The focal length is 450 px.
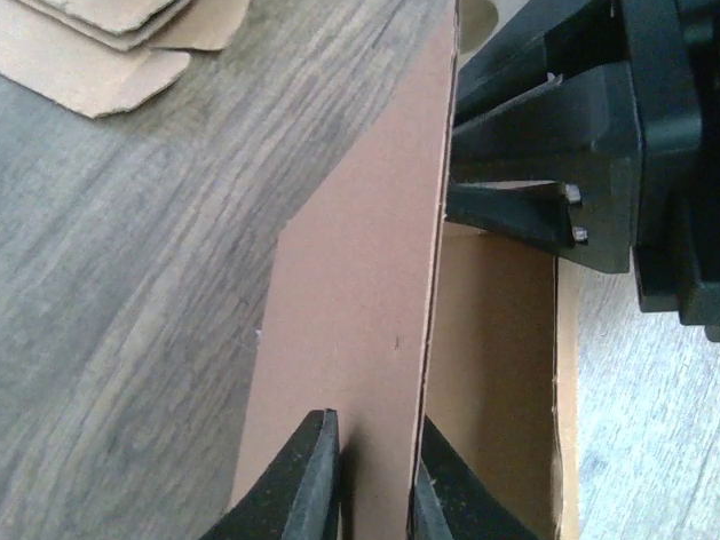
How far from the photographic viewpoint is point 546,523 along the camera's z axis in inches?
7.48

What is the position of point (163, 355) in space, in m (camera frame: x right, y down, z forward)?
(-0.104, 0.045, 0.237)

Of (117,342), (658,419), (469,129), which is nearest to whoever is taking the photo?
(469,129)

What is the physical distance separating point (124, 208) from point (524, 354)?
232 mm

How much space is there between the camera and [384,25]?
286 mm

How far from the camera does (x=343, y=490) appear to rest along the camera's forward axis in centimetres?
8.7

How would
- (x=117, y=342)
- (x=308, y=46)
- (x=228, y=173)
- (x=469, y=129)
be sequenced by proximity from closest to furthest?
1. (x=469, y=129)
2. (x=117, y=342)
3. (x=228, y=173)
4. (x=308, y=46)

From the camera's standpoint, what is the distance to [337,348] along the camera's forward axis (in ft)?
0.36

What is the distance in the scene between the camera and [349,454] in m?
0.09

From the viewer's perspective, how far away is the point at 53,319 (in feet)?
0.80

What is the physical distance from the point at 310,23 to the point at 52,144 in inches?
7.01

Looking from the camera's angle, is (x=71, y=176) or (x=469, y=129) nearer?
(x=469, y=129)

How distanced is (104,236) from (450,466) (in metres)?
0.25

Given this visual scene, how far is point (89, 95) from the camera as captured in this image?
0.28m

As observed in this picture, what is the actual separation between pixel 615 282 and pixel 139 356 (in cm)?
25.7

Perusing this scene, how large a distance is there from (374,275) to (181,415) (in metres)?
0.18

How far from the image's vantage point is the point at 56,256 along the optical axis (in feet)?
0.84

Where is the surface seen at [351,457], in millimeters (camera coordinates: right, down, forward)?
(-2, 37, 87)

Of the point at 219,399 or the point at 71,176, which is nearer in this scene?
the point at 219,399

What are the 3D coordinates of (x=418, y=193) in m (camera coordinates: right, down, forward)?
(0.011, -0.014, 0.084)

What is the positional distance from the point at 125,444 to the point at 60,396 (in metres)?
0.04

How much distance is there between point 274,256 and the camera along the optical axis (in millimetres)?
249

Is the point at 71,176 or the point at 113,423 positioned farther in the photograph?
the point at 71,176
